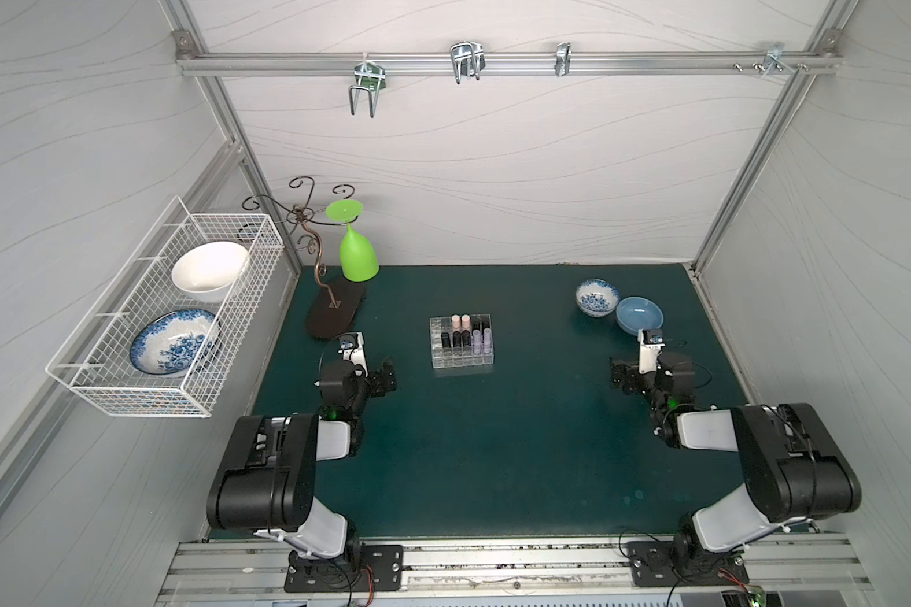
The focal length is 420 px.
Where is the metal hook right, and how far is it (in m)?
(773, 60), 0.787 m
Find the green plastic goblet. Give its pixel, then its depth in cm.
(359, 263), 94.1 cm
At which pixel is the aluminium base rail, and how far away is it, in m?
(435, 567), 0.758 m
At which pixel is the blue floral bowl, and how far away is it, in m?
(596, 297), 1.144 m
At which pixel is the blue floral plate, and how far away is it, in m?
(168, 343), 0.654 m
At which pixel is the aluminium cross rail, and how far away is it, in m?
(497, 63), 0.807 m
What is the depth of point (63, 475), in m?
0.561
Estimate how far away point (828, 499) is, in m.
0.456
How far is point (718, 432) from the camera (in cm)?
60.4
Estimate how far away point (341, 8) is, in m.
0.775
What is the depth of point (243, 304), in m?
0.686
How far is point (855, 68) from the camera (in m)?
0.766
